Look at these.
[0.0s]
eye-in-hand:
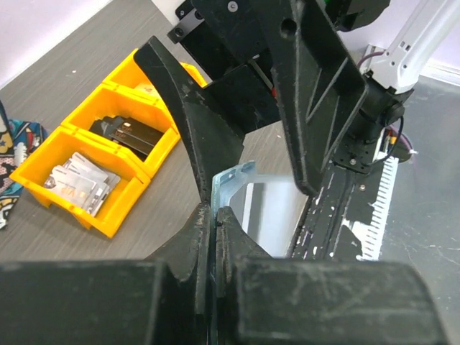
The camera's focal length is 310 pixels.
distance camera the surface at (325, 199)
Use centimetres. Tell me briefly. It's roughly 56.2 centimetres from the lens.
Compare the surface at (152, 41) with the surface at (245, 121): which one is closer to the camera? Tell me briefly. Pretty sure it's the surface at (152, 41).
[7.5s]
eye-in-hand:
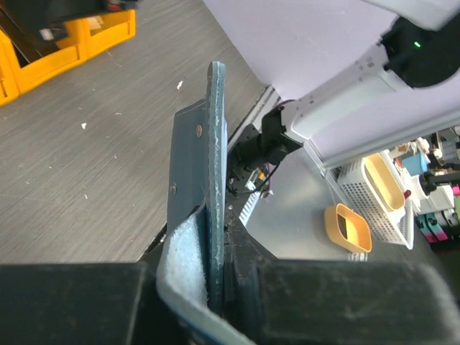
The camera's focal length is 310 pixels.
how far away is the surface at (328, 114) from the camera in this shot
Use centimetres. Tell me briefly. Roughly 51.7 centimetres from the viewpoint.
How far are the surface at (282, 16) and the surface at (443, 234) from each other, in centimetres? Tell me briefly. The distance is about 429.2 centimetres.
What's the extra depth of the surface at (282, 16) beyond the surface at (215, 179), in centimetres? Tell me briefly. The surface at (282, 16) is 64.2 centimetres farther back.
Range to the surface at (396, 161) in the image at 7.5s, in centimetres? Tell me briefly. About 135.8 centimetres from the camera.
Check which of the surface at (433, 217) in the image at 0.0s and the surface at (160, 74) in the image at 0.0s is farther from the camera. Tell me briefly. It would be the surface at (433, 217) in the image at 0.0s.
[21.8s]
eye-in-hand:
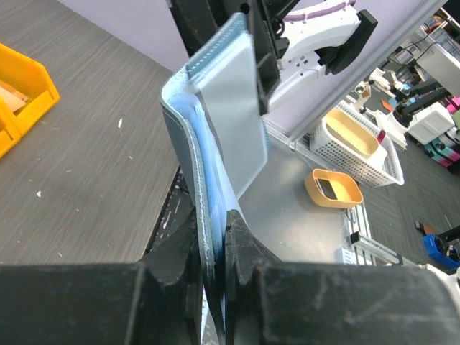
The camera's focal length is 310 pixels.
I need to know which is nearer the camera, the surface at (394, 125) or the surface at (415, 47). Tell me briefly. Going with the surface at (415, 47).
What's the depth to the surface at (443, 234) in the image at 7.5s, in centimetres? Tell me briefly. Roughly 399.7 centimetres from the viewpoint.
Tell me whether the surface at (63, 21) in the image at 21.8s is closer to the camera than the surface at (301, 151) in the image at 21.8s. yes
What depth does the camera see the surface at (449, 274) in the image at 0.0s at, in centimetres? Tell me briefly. The camera is 50.2 centimetres from the surface at (449, 274) in the image at 0.0s.
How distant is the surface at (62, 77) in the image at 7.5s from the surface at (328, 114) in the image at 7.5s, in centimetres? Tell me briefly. It's about 41.4 centimetres.
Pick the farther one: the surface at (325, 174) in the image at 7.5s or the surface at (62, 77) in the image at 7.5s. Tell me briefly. The surface at (325, 174) in the image at 7.5s lies farther out.
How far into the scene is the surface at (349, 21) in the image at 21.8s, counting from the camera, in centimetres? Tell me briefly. Around 47.3 centimetres.
